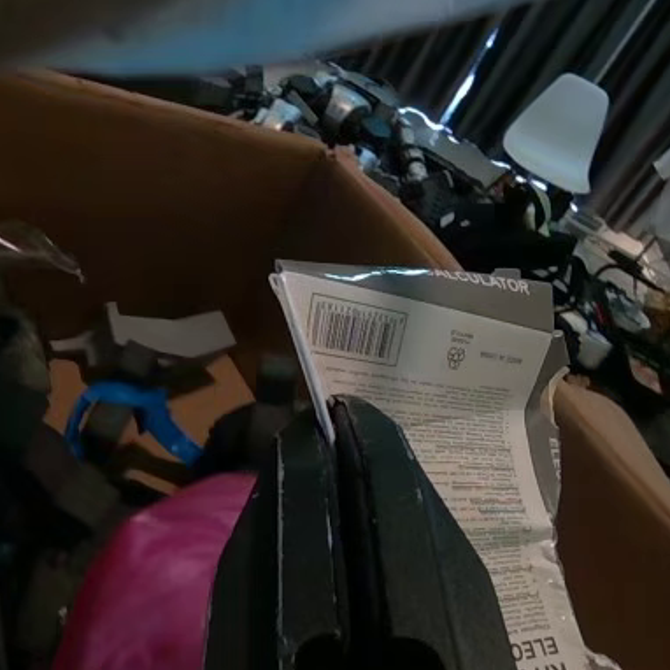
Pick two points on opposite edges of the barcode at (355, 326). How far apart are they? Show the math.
Physical size ≈ 1.0 cm
Edge pixels: (349, 356), (360, 303)
Apparent size = √((360 - 349)² + (356 - 303)²) = 54 px
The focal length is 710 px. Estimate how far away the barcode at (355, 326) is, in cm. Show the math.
Distance from the camera = focal length × physical size / apparent size = 710 × 1.0 / 54 = 13.1 cm
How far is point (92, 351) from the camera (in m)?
0.435
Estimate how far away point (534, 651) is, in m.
0.141
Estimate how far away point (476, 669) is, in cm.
6.6
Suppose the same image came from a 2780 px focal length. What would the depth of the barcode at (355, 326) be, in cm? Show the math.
Distance from the camera = focal length × physical size / apparent size = 2780 × 1.0 / 54 = 51.5 cm
